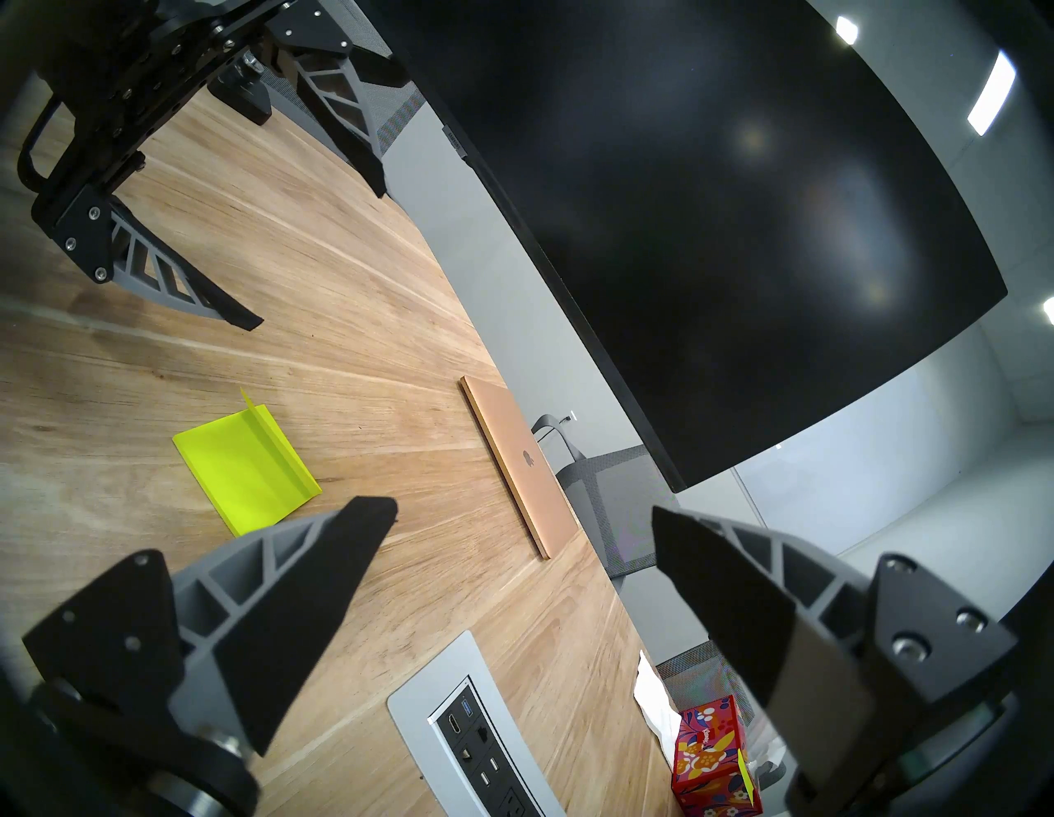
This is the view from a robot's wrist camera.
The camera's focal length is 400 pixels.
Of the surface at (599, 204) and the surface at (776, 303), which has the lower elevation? The surface at (599, 204)
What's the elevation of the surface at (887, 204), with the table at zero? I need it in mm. 493mm
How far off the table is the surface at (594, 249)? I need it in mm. 265mm
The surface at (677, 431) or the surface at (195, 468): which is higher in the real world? The surface at (677, 431)
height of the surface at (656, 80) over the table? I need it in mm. 393mm
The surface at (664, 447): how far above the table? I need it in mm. 229mm
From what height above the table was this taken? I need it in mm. 233mm
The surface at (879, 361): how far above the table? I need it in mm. 417mm
